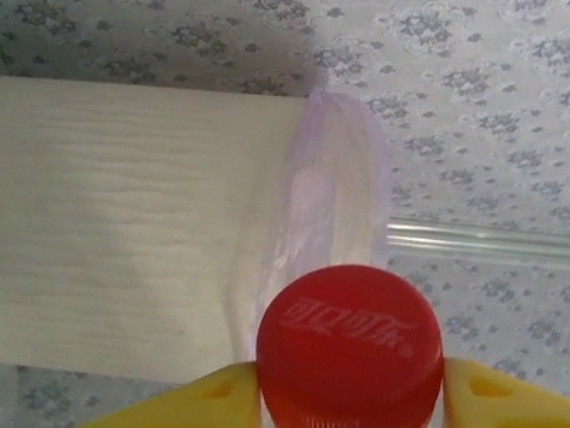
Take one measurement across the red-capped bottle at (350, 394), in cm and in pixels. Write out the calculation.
Actual size ≈ 2.7 cm
Edge pixels: (263, 394), (440, 394)
Apparent size = 440 - 263 = 177 px
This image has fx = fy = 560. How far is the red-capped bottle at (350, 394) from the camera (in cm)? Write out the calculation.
Distance from the camera = focal length * actual size / apparent size = 560 * 2.7 / 177 = 8.5 cm
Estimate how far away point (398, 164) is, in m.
0.686
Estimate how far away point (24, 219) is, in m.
0.345
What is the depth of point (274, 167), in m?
0.373
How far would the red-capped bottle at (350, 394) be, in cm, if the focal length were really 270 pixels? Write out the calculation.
Distance from the camera = focal length * actual size / apparent size = 270 * 2.7 / 177 = 4.1 cm
